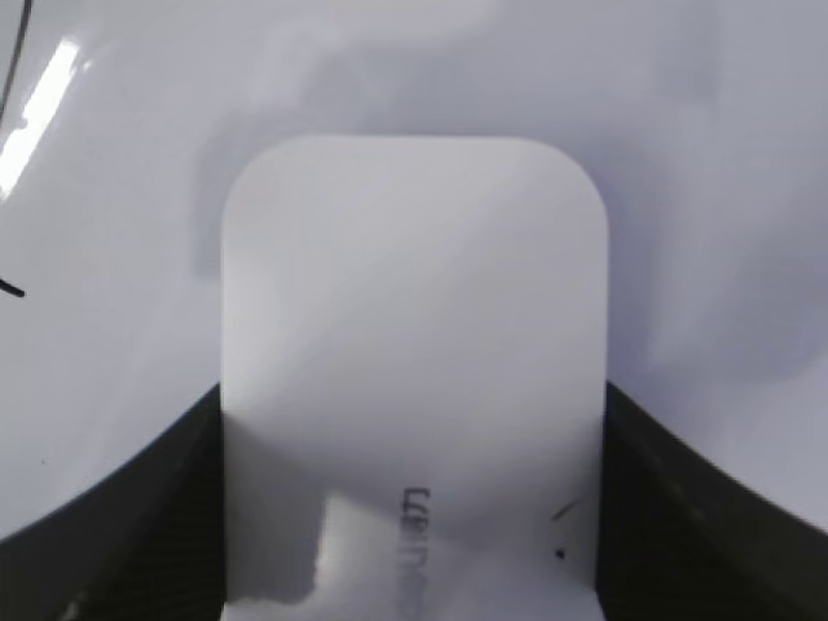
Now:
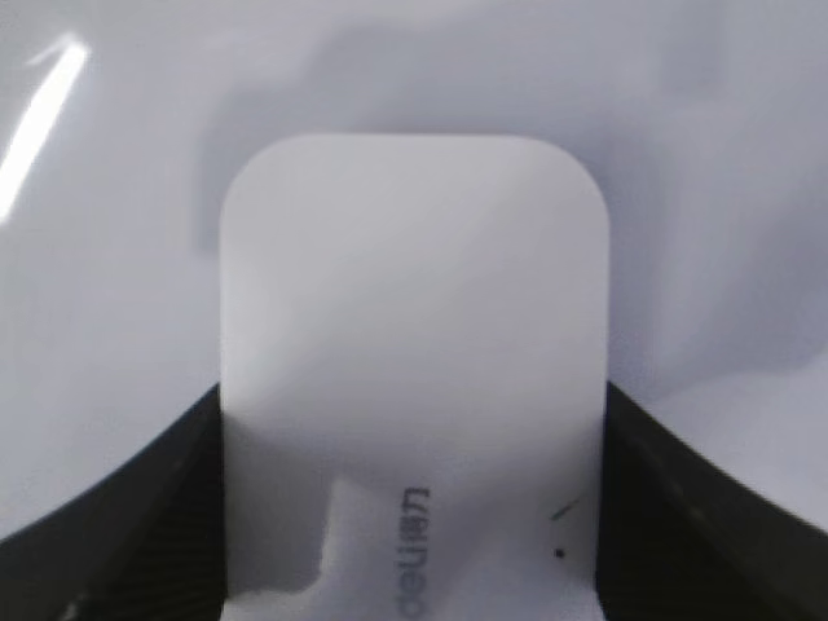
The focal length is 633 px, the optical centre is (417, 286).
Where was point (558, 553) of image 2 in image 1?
moved
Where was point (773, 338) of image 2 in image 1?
out of view
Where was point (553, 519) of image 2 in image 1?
moved
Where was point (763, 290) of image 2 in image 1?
out of view
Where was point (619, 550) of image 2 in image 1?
on the gripper
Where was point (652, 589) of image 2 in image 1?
on the gripper
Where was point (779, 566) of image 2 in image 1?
on the gripper
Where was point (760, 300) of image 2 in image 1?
out of view
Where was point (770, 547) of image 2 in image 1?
on the gripper
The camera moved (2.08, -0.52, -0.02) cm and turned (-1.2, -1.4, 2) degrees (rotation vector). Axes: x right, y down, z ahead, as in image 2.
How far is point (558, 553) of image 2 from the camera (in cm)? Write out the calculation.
Match in image 1: it moved, so can't triangulate
Depth ≈ 10.2 cm
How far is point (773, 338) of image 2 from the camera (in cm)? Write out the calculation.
Match in image 1: out of view, so can't triangulate
Depth ≈ 13.0 cm
